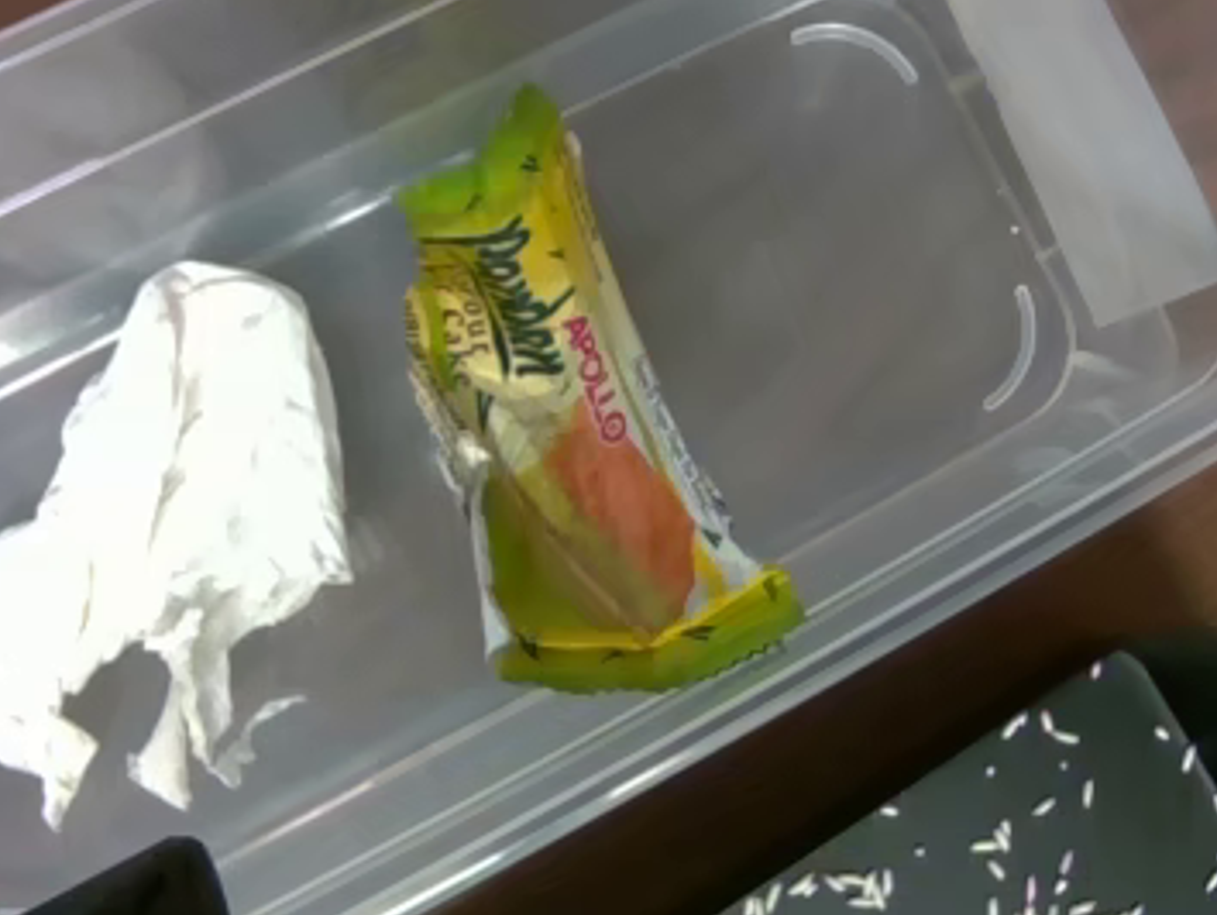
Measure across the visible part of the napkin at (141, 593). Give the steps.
True size ~ 10.3 cm
Opposite edges: (4, 761), (324, 370)
Size in pixels = sqrt((324 - 4)**2 + (761 - 370)**2) = 505 px
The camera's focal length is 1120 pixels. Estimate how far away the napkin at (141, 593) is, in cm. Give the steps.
Depth = focal length * true size / size in pixels = 1120 * 10.3 / 505 = 22.8 cm
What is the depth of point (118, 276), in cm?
24.6
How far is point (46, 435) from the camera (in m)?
0.246
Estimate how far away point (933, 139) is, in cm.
27.1
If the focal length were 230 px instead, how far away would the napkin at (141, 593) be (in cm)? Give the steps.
Depth = focal length * true size / size in pixels = 230 * 10.3 / 505 = 4.7 cm
